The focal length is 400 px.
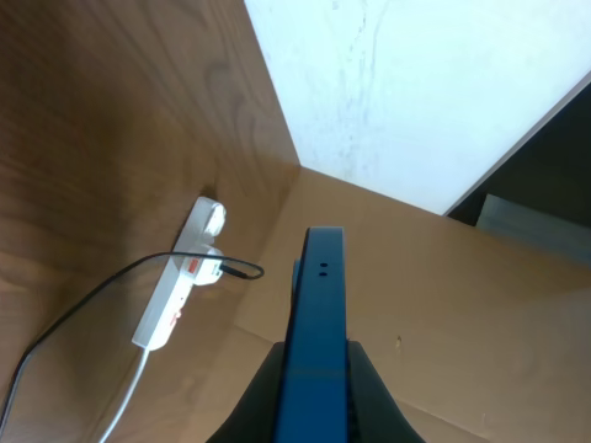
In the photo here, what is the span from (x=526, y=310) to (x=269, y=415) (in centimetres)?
90.3

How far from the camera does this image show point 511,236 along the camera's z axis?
0.860m

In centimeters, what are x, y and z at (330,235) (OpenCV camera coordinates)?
(1.1, 0.4, 12.2)

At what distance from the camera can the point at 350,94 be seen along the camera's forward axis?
1.829 feet

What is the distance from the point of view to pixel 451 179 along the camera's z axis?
27.31 inches

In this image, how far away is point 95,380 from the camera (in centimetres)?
47.0

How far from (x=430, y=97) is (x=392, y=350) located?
0.555 m

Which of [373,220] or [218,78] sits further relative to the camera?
[373,220]

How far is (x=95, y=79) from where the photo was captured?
0.990ft

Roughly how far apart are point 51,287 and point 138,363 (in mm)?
256

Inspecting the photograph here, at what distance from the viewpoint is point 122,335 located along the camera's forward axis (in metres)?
0.487

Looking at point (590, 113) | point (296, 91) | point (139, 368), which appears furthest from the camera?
point (296, 91)

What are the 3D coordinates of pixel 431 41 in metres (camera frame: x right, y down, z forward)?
(0.136, -0.180, 0.391)

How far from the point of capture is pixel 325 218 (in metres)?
0.945

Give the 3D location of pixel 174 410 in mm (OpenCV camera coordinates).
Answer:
(-228, 358, 765)

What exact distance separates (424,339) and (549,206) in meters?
0.385

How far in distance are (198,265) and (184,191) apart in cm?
9.2

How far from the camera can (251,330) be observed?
0.900 metres

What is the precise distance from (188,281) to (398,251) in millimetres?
510

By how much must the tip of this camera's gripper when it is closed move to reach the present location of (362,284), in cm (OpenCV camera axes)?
(14.6, 10.7, 78.9)

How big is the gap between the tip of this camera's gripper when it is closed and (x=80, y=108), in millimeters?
285

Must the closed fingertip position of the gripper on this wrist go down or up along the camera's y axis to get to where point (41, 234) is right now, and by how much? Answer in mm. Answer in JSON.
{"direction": "up", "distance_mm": 24}

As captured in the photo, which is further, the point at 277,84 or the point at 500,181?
the point at 500,181

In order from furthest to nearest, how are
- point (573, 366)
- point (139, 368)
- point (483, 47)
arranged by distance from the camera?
point (573, 366) > point (139, 368) > point (483, 47)

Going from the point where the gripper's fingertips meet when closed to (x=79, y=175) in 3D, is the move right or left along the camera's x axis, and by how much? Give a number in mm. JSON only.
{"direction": "left", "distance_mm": 175}

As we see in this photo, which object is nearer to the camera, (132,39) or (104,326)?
(132,39)

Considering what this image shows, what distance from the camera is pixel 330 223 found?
3.084 ft
